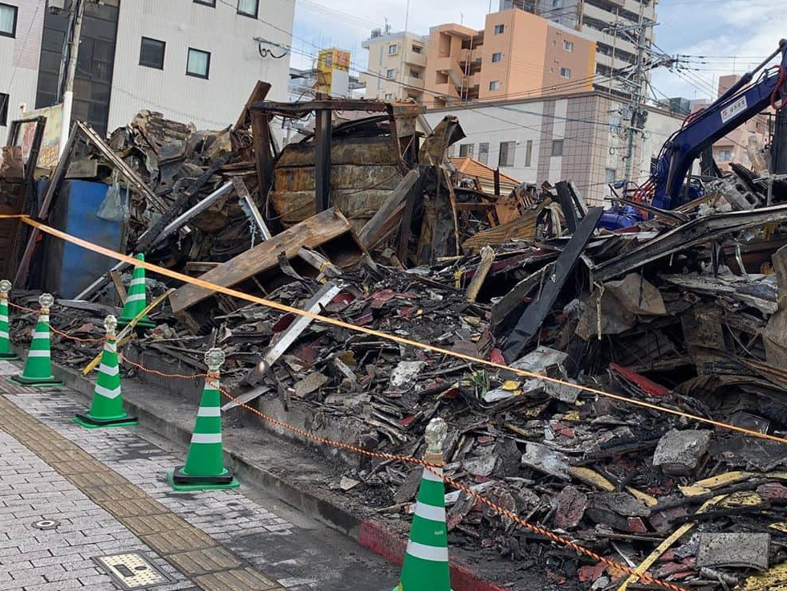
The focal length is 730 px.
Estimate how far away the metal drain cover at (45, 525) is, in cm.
497.9
